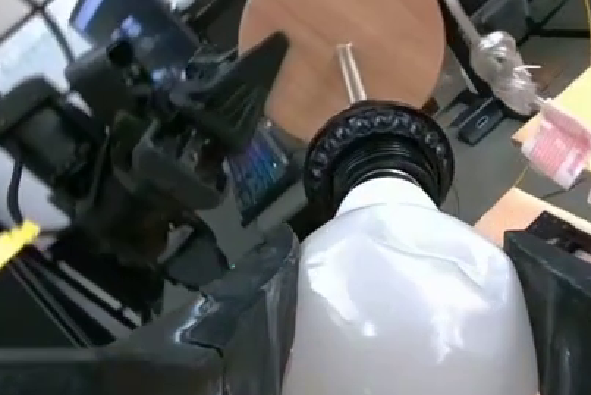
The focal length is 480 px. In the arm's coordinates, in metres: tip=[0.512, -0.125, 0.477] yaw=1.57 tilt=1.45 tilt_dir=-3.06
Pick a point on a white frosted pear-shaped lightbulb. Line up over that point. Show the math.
White frosted pear-shaped lightbulb: pixel (404, 307)
Where the gripper would land: (407, 251)
Error right in the picture ≈ -0.001 m
Error up in the picture ≈ -0.019 m
Picture right, in the arm's axes = (cos(yaw), sin(yaw)) = (cos(1.57), sin(1.57)) = (0.001, 1.000)
Picture up, in the arm's axes = (-sin(yaw), cos(yaw)) = (-1.000, 0.001)
Move = error right × picture right + error up × picture up = -0.001 × (0.001, 1.000) + (-0.019) × (-1.000, 0.001) = (0.019, -0.001) m
Goal = tip + move = (0.512, -0.125) + (0.019, -0.001) = (0.531, -0.126) m
Distance to move = √(0.019² + (-0.001)²) = 0.019 m
Lined up before the move (within 0.02 m)? 0.019 < 0.02, so yes
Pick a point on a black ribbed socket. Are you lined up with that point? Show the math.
Black ribbed socket: pixel (376, 153)
Where the gripper would land: (407, 251)
Error right in the picture ≈ -0.004 m
Error up in the picture ≈ 0.045 m
Picture right, in the arm's axes = (cos(yaw), sin(yaw)) = (cos(1.57), sin(1.57)) = (0.001, 1.000)
Picture up, in the arm's axes = (-sin(yaw), cos(yaw)) = (-1.000, 0.001)
Move = error right × picture right + error up × picture up = -0.004 × (0.001, 1.000) + 0.045 × (-1.000, 0.001) = (-0.045, -0.004) m
Goal = tip + move = (0.512, -0.125) + (-0.045, -0.004) = (0.467, -0.129) m
Distance to move = √((-0.045)² + (-0.004)²) = 0.045 m
Lined up (within 0.02 m)? 0.045 ≥ 0.02, so no
